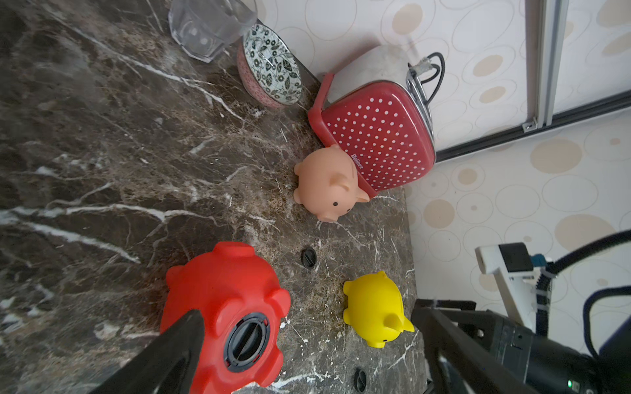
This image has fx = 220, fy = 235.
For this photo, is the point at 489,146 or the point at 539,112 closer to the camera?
The point at 539,112
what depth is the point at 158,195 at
Roughly 23.9cm
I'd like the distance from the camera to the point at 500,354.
Roughly 20.1cm
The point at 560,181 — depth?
Roughly 64.8cm
